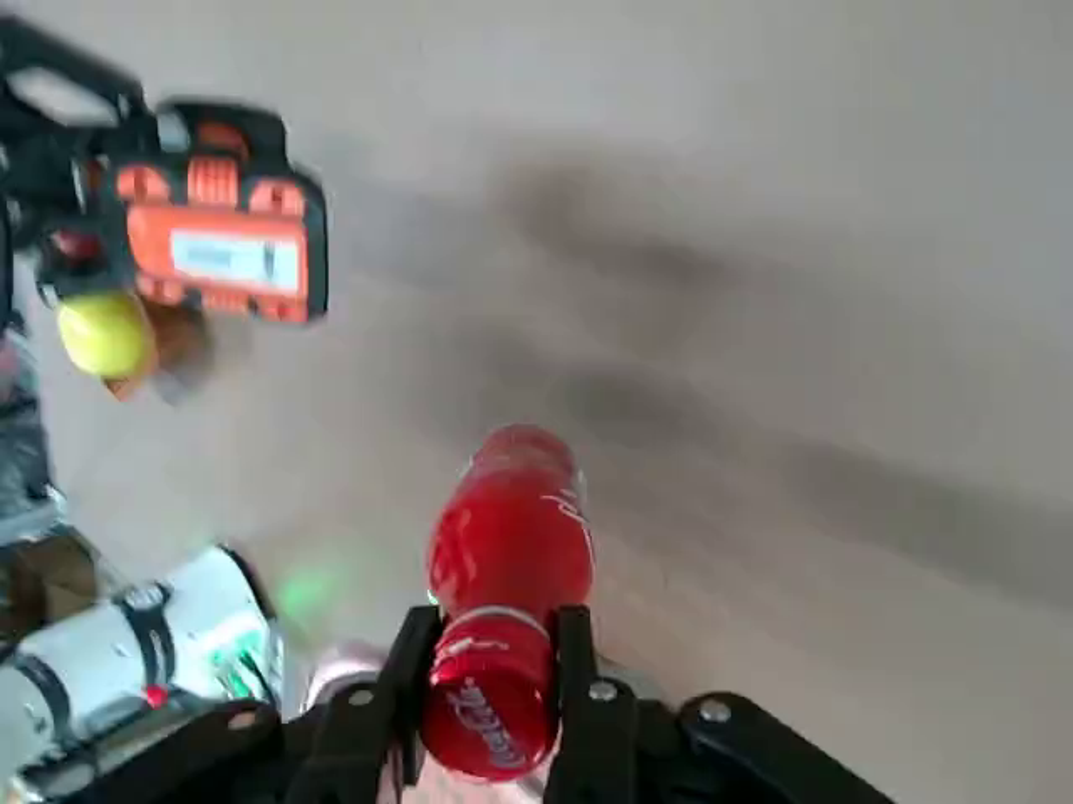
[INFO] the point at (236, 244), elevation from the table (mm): 238
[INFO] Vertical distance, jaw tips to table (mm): 311
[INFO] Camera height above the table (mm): 417
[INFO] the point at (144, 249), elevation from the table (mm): 252
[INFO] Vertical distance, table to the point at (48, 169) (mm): 263
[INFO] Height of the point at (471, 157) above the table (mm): 0
